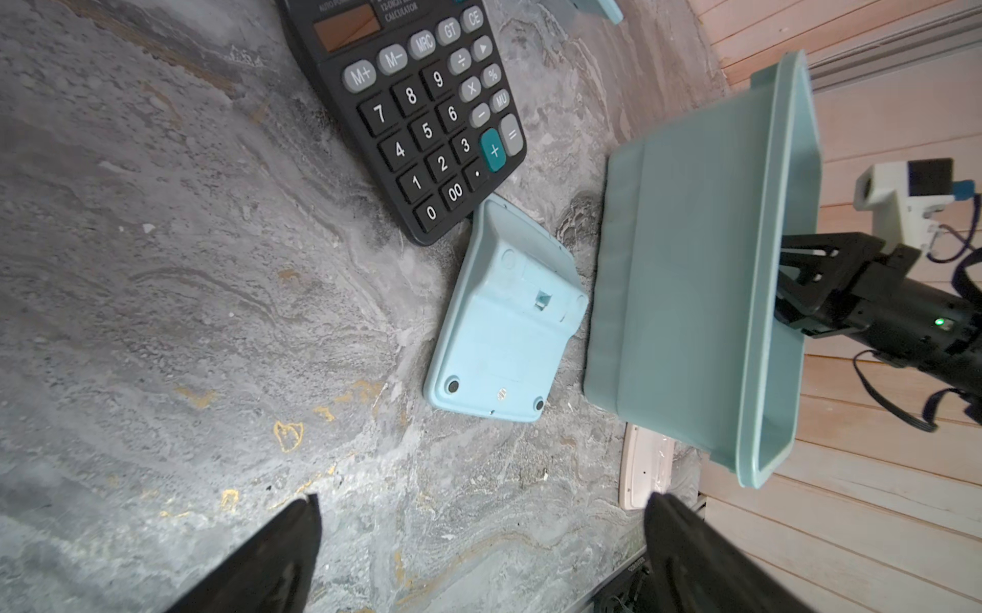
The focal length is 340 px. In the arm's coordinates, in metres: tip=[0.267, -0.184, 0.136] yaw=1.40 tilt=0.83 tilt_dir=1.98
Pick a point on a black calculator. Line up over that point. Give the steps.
Black calculator: pixel (425, 105)
Where the gripper would land: (331, 405)
Offset right in the image ~ 0.043 m
Offset up in the image ~ 0.150 m
Image right, in the arm's axes = (cos(yaw), sin(yaw)) = (cos(1.40), sin(1.40)) = (0.170, 0.985)
Image up, in the arm's axes = (-sin(yaw), cos(yaw)) = (-0.985, 0.170)
Move = offset right * image right + offset up * image up = 0.043 * (0.170, 0.985) + 0.150 * (-0.985, 0.170) = (-0.140, 0.068) m
Goal = tip + move = (0.267, -0.184) + (-0.140, 0.068) = (0.127, -0.116) m
Distance to move = sqrt((-0.140)**2 + 0.068**2) = 0.156 m
Lined up already (within 0.02 m)? 0.156 >= 0.02, so no
